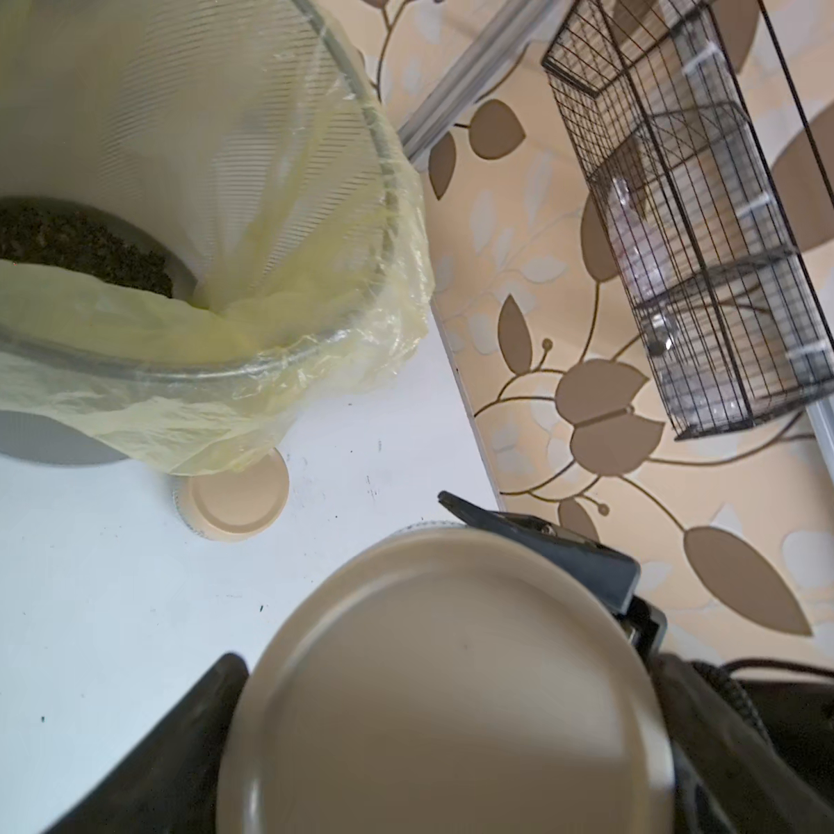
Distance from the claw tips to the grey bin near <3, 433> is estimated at 416mm.
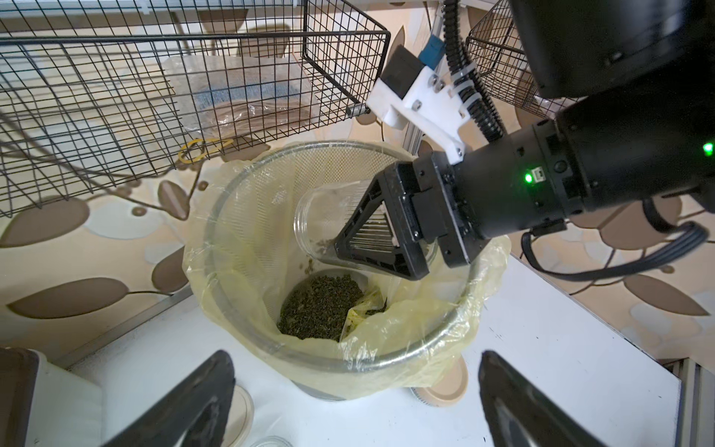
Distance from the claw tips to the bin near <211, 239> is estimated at 180mm.
